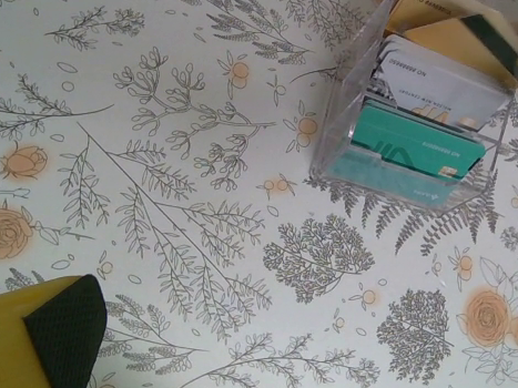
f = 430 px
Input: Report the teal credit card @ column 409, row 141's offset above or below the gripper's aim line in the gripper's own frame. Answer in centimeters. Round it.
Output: 5 cm down.
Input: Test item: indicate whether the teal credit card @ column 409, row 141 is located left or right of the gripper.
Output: Right.
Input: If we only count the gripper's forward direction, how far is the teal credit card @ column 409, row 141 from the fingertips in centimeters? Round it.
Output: 17 cm.
